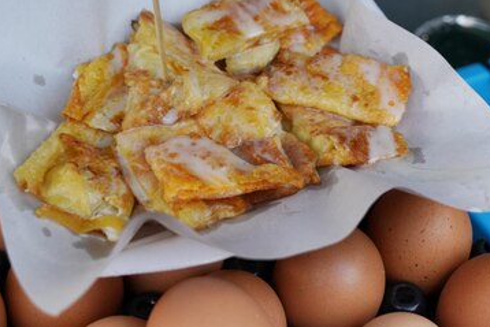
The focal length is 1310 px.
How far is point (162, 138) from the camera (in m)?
0.515
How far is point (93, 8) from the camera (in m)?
0.554
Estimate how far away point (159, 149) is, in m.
0.503
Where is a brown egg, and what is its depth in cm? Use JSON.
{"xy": [419, 238], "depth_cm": 52.8}
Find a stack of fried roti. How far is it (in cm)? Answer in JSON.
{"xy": [215, 115], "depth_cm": 52.8}
